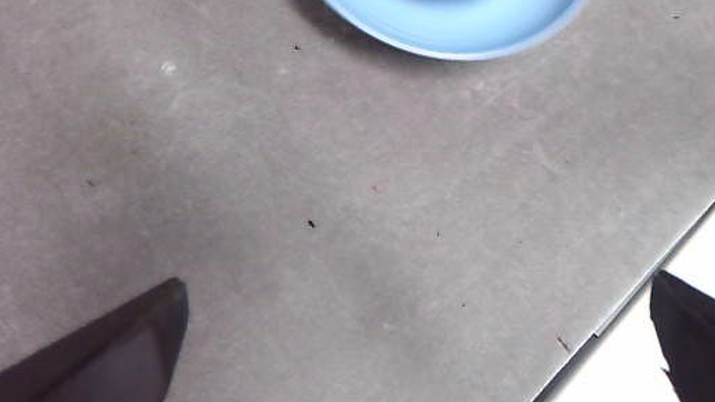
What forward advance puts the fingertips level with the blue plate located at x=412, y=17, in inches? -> 13.0
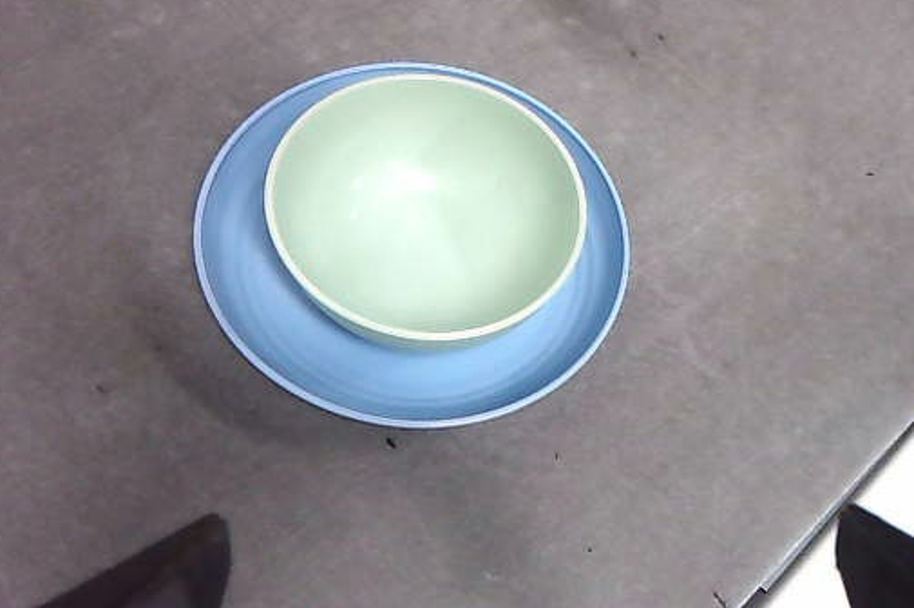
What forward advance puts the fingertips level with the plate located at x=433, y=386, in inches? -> 9.1
